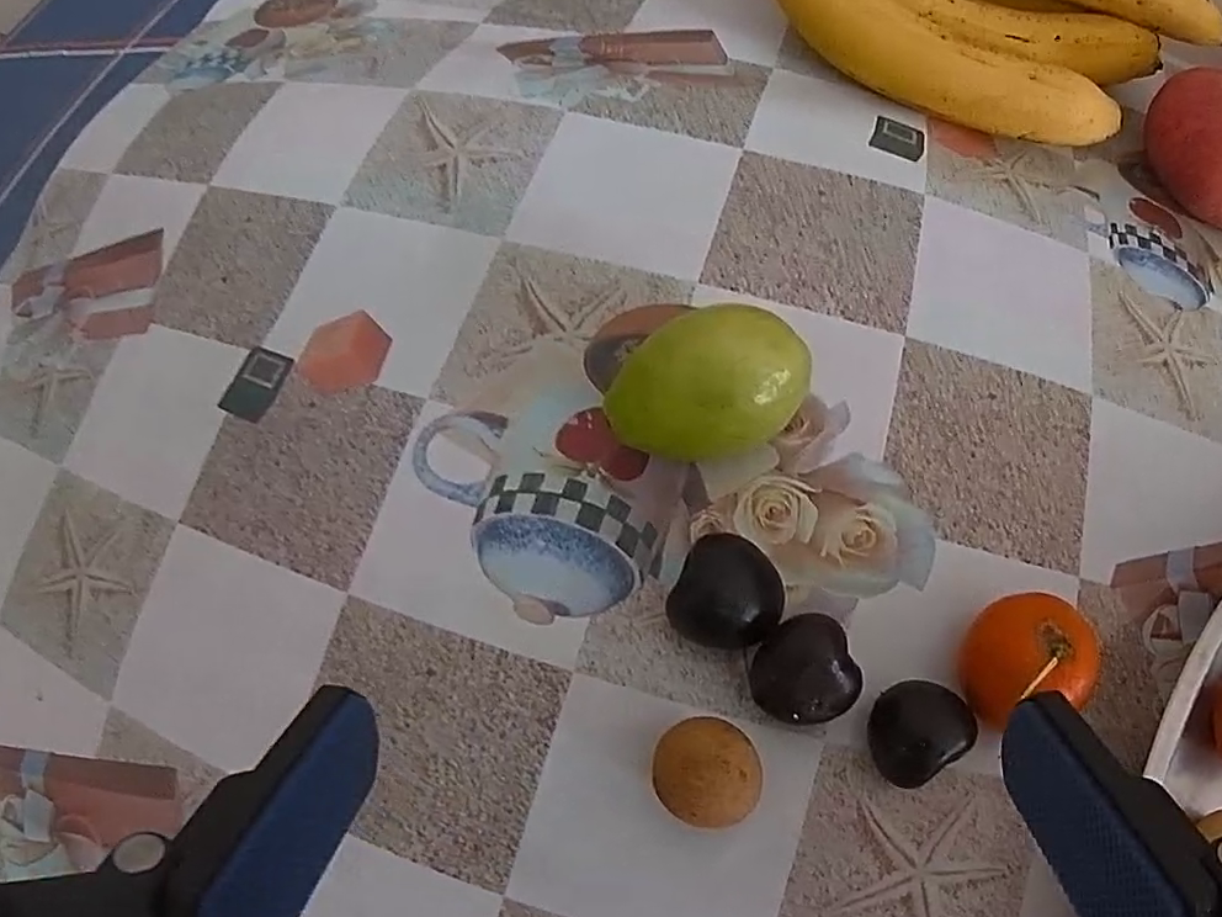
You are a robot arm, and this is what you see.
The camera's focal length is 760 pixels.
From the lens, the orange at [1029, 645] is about 6.5 in away.
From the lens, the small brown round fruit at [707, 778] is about 6.2 in away.
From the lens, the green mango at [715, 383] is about 7.3 in away.
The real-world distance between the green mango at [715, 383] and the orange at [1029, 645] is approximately 3.9 in.
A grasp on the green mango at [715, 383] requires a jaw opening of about 1.5 in.
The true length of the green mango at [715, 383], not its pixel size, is 2.1 in.
